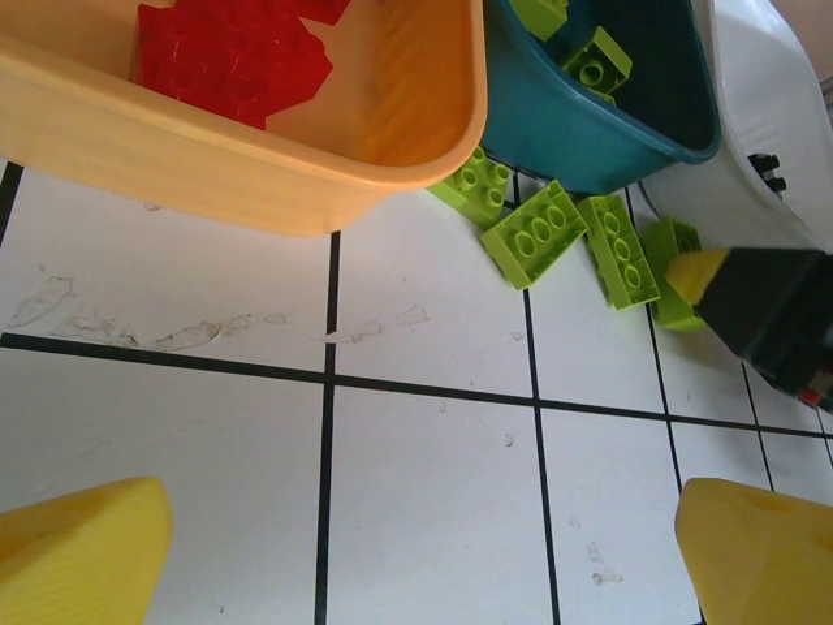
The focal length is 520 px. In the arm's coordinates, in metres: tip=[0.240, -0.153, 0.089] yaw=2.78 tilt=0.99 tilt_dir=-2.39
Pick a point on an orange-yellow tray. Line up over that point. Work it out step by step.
Orange-yellow tray: pixel (259, 169)
Going straight down, the gripper lands at: (270, 510)
Gap right in the image ~ -0.030 m
Gap up in the image ~ 0.079 m
Image right, in the arm's axes = (cos(yaw), sin(yaw)) = (cos(2.78), sin(2.78)) = (-0.935, 0.354)
Image up, in the arm's axes = (-sin(yaw), cos(yaw)) = (-0.354, -0.935)
Move = gap right * image right + gap up * image up = -0.030 * (-0.935, 0.354) + 0.079 * (-0.354, -0.935) = (0.000, -0.084) m
Target = tip + move = (0.240, -0.153) + (0.000, -0.084) = (0.240, -0.237) m
Length of the move = sqrt(0.000**2 + (-0.084)**2) = 0.084 m
Lined up before the move (within 0.02 m)? 0.084 >= 0.02, so no
